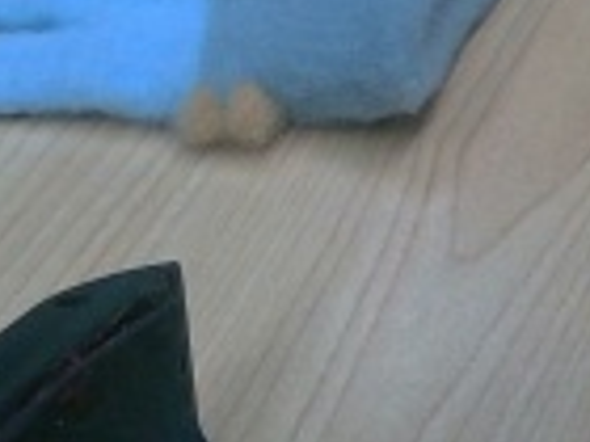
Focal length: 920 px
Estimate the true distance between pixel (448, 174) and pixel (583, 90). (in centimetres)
3.0
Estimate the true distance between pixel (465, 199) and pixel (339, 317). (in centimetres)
2.9
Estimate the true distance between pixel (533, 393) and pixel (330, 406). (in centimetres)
2.9
